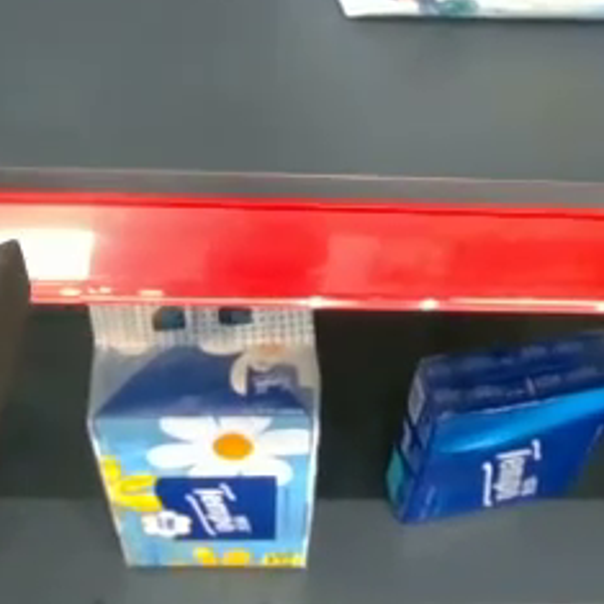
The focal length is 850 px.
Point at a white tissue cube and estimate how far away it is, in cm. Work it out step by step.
Location: (204, 469)
Edges: (91, 436), (314, 436)
Span in the image = 314 - 91 = 223 px
Actual span ≈ 13.5 cm
Distance = focal length × actual span / span in the image = 850 × 13.5 / 223 = 51.5 cm
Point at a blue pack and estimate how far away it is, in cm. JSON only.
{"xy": [502, 427], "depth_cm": 58.8}
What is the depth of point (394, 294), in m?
0.31
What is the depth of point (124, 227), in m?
0.30
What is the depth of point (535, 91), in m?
0.35
